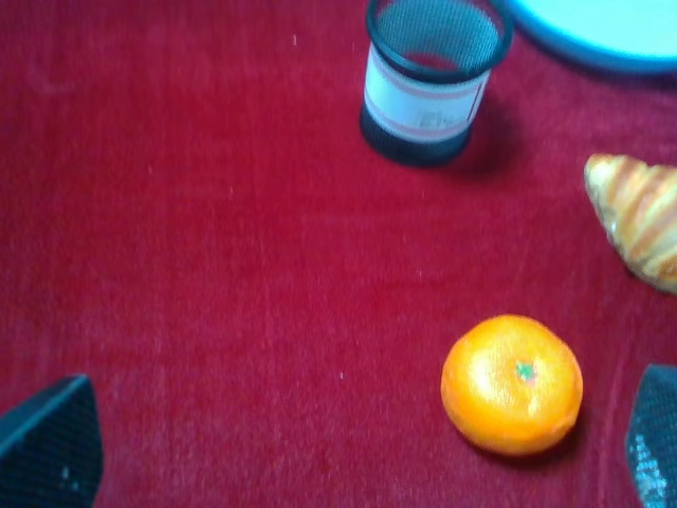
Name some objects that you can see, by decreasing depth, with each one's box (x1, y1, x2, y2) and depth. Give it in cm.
light blue plate: [505, 0, 677, 74], 51.5 cm
black mesh cup: [361, 0, 514, 166], 44.0 cm
croissant: [585, 153, 677, 294], 40.6 cm
orange tangerine: [441, 314, 583, 455], 32.5 cm

